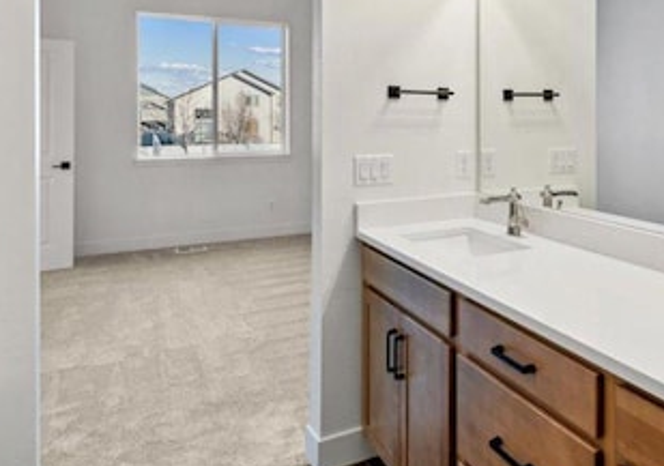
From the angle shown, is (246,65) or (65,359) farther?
(246,65)

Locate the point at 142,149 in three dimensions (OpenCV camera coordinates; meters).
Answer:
(-1.79, -0.88, 6.37)

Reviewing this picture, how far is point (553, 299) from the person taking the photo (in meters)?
1.37

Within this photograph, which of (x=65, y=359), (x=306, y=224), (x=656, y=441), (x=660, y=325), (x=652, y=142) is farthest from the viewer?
(x=306, y=224)

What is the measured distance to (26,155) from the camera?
198 centimetres

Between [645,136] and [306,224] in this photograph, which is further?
[306,224]

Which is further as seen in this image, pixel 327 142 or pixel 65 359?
pixel 65 359

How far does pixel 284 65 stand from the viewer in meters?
6.59

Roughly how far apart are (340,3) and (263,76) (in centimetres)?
461

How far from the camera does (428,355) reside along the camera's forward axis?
178 cm

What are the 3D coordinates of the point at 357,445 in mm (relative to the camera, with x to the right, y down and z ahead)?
(130, 794, 2416)

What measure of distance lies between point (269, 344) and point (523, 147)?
2.05m

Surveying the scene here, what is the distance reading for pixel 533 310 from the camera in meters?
1.29

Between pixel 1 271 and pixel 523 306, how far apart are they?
152 centimetres

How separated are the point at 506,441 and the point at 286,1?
19.3ft

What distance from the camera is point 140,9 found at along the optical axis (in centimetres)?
602

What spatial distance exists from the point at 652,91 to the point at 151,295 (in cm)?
400

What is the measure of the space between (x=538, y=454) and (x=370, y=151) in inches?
51.7

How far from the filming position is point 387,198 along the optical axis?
2.34 metres

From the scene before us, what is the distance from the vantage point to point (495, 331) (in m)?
1.42

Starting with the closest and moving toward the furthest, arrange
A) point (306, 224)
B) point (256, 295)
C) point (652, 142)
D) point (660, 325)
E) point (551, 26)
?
point (660, 325)
point (652, 142)
point (551, 26)
point (256, 295)
point (306, 224)

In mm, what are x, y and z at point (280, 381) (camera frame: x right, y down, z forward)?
(-210, 713, 3192)

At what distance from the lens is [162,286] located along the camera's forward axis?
507 centimetres
